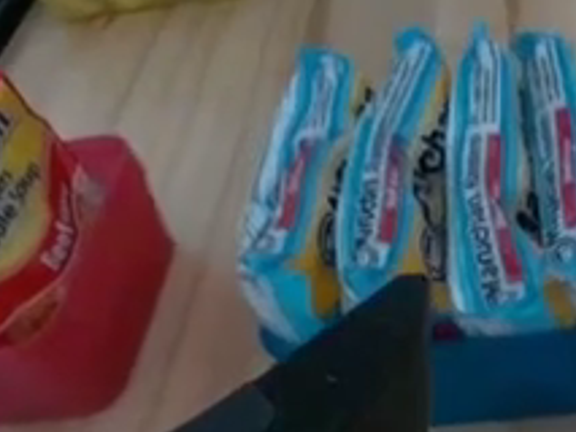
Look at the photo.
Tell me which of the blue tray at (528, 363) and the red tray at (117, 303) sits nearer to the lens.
the blue tray
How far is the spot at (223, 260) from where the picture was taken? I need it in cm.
48.1 cm
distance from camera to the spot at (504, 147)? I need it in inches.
12.1 in
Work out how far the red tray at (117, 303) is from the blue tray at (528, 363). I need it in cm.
21.3 cm
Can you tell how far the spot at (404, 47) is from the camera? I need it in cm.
35.9 cm
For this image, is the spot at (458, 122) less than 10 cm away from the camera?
no
